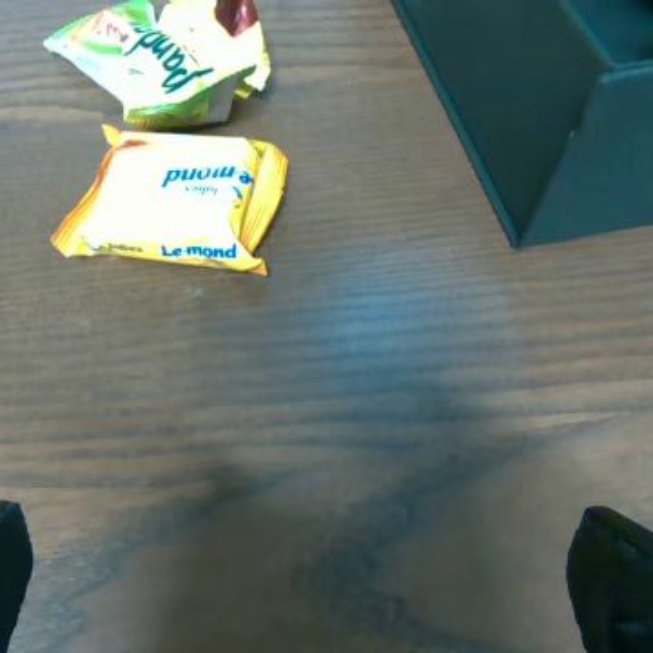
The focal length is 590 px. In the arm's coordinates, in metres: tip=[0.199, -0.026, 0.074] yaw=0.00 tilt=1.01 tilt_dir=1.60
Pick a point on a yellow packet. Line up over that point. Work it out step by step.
Yellow packet: pixel (178, 202)
Going straight down, the gripper lands at: (300, 600)
Error right in the image: about -0.045 m
Error up in the image: about 0.130 m
Image right, in the arm's axes = (cos(yaw), sin(yaw)) = (cos(0.00), sin(0.00)) = (1.000, 0.000)
Image up, in the arm's axes = (-sin(yaw), cos(yaw)) = (0.000, 1.000)
Move = error right * image right + error up * image up = -0.045 * (1.000, 0.000) + 0.130 * (0.000, 1.000) = (-0.045, 0.130) m
Target = tip + move = (0.199, -0.026) + (-0.045, 0.130) = (0.154, 0.104) m
Length of the move = sqrt((-0.045)^2 + 0.130^2) = 0.138 m
Already lined up (within 0.02 m)? 0.138 >= 0.02, so no
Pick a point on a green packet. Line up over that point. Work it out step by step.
Green packet: pixel (171, 84)
Going straight down, the gripper lands at: (300, 600)
Error right in the image: about -0.052 m
Error up in the image: about 0.184 m
Image right, in the arm's axes = (cos(yaw), sin(yaw)) = (cos(0.00), sin(0.00)) = (1.000, 0.000)
Image up, in the arm's axes = (-sin(yaw), cos(yaw)) = (0.000, 1.000)
Move = error right * image right + error up * image up = -0.052 * (1.000, 0.000) + 0.184 * (0.000, 1.000) = (-0.052, 0.184) m
Target = tip + move = (0.199, -0.026) + (-0.052, 0.184) = (0.147, 0.158) m
Length of the move = sqrt((-0.052)^2 + 0.184^2) = 0.191 m
Already lined up (within 0.02 m)? 0.191 >= 0.02, so no
